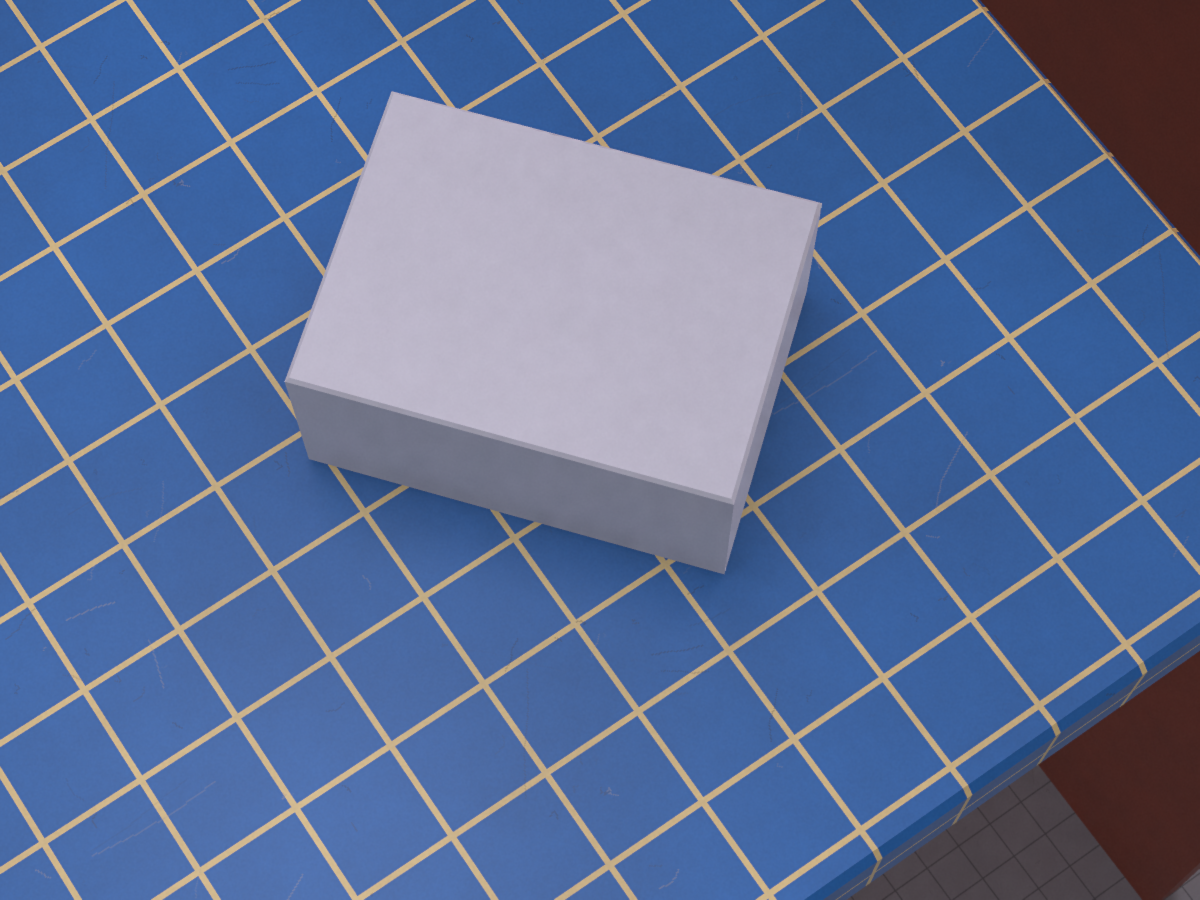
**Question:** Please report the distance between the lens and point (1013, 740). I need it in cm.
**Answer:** about 52.1 centimeters

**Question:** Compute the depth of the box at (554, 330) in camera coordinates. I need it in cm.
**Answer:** about 50.5 centimeters

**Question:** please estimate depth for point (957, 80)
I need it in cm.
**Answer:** about 57.7 centimeters

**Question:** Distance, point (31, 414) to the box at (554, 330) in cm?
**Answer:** about 12.5 centimeters

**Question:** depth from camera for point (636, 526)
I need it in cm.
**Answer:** about 52.1 centimeters

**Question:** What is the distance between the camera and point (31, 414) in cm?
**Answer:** about 54.8 centimeters

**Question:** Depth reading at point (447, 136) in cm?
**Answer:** about 52.1 centimeters

